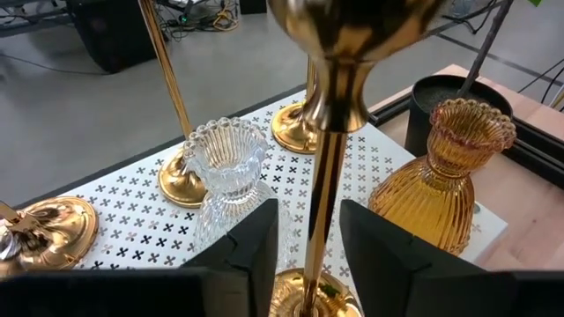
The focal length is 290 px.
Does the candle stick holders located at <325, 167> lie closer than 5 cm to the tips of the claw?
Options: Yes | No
Yes
